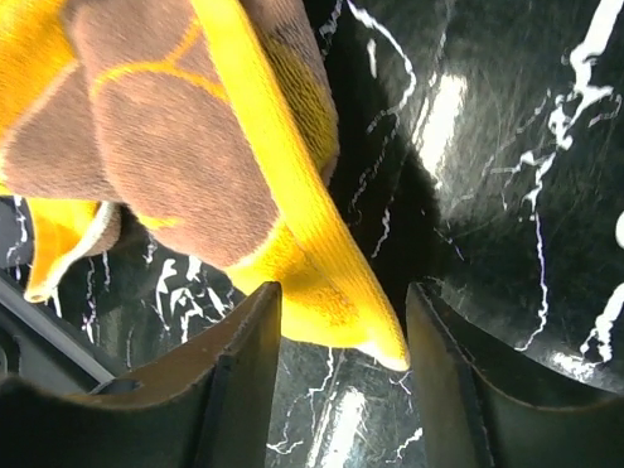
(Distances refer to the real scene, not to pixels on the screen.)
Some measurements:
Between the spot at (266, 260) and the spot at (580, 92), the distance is 0.102 m.
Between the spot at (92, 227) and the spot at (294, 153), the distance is 0.150 m.
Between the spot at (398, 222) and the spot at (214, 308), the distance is 0.107 m.
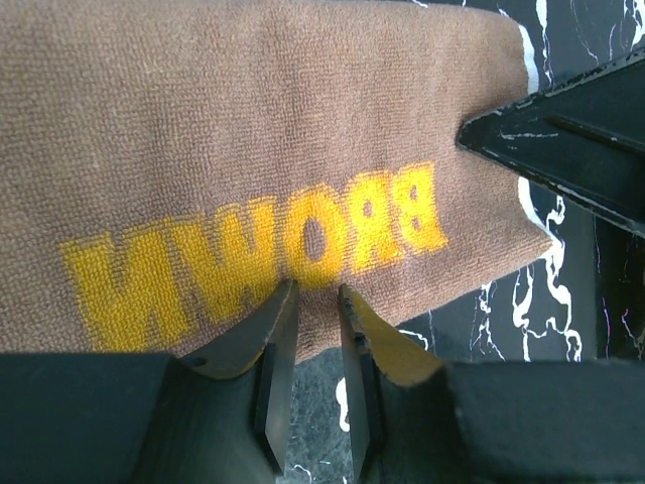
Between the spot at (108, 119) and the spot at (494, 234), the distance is 0.163 m.
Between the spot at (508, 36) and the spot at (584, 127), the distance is 0.082 m.
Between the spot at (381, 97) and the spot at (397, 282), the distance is 0.075 m.
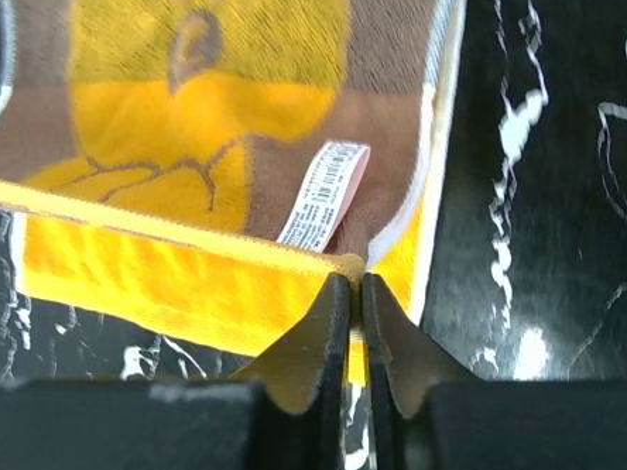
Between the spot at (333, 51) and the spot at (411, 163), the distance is 0.060 m.
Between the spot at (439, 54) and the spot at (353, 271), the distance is 0.122 m.
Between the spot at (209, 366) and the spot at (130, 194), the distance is 0.100 m.
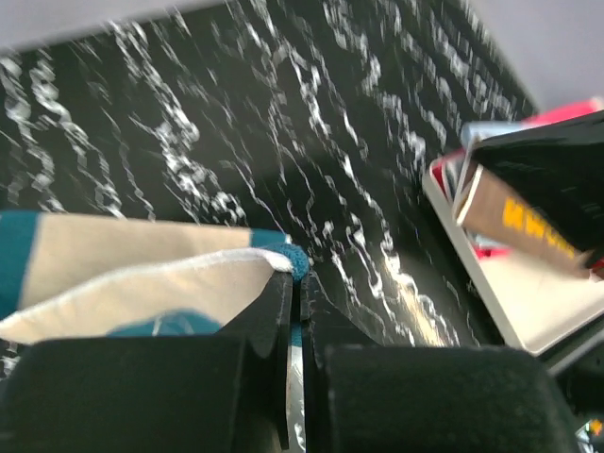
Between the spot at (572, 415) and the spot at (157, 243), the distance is 0.615 m.
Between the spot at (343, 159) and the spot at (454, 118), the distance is 0.218 m.
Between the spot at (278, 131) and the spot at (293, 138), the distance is 0.024 m.
